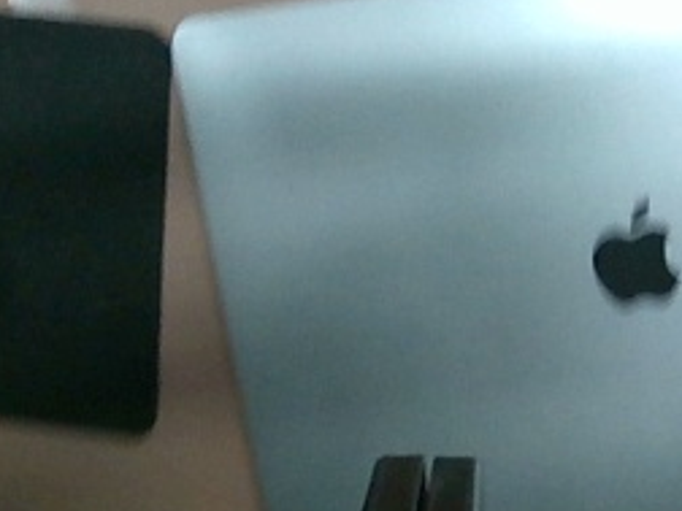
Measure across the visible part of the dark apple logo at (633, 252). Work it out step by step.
Actual size ≈ 2.6 cm
Edges: (593, 261), (664, 246)
Apparent size = √((664 − 593)² + (261 − 246)²) = 73 px
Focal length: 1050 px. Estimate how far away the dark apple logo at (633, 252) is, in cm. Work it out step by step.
Depth = focal length × actual size ÷ apparent size = 1050 × 2.6 ÷ 73 = 37.4 cm
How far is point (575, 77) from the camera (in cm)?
37.0
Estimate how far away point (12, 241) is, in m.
0.398
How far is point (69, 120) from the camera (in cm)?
38.9
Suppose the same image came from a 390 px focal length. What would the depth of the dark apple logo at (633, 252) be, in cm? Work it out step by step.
Depth = focal length × actual size ÷ apparent size = 390 × 2.6 ÷ 73 = 13.9 cm
